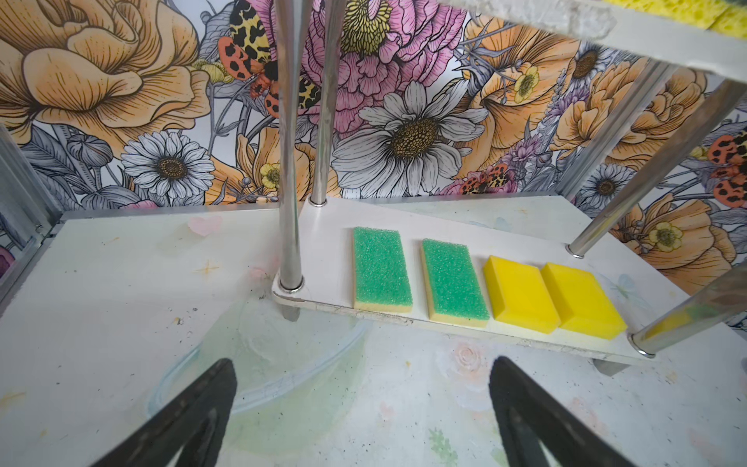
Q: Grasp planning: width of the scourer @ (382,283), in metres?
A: 0.067 metres
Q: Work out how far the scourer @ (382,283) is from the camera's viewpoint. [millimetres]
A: 313 millimetres
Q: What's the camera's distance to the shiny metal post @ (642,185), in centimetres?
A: 37.4 centimetres
